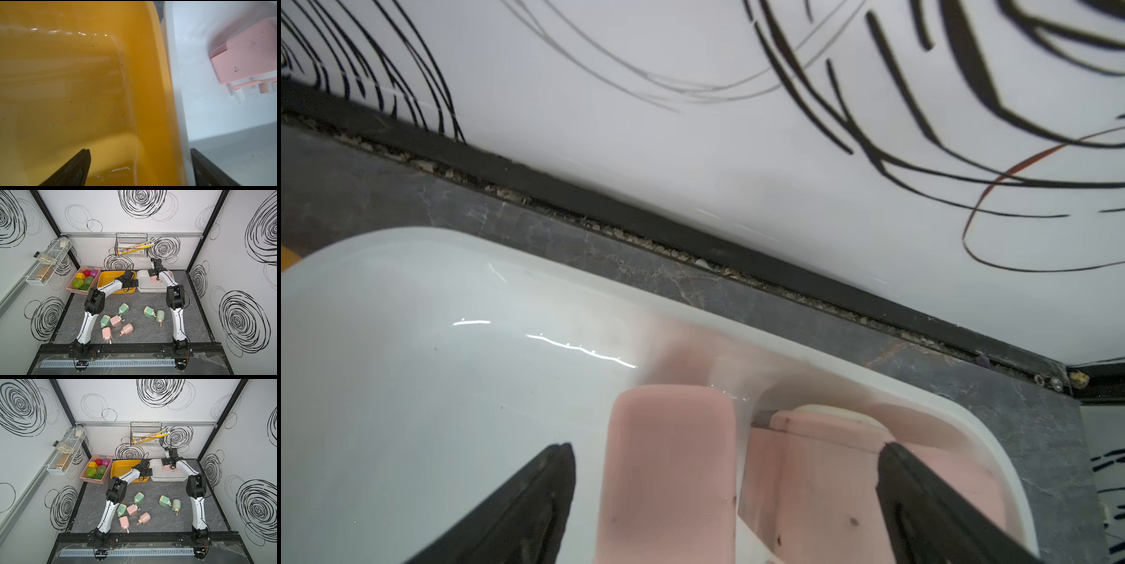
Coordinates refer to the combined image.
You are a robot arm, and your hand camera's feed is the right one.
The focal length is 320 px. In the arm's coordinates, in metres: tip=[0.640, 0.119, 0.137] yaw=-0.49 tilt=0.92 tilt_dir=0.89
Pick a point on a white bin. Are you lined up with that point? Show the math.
White bin: at (403, 350)
Going straight down, the gripper lands at: (704, 453)
Error right in the picture ≈ -0.146 m
Error up in the picture ≈ 0.041 m
Picture right, in the arm's axes = (cos(yaw), sin(yaw)) = (cos(-0.49), sin(-0.49)) = (0.882, -0.471)
Picture up, in the arm's axes = (-sin(yaw), cos(yaw)) = (0.471, 0.882)
Move = error right × picture right + error up × picture up = -0.146 × (0.882, -0.471) + 0.041 × (0.471, 0.882) = (-0.109, 0.105) m
New position = tip + move = (0.640, 0.119) + (-0.109, 0.105) = (0.531, 0.224) m
Distance to move = √((-0.109)² + 0.105²) = 0.151 m
Lined up (within 0.02 m)? 0.151 ≥ 0.02, so no
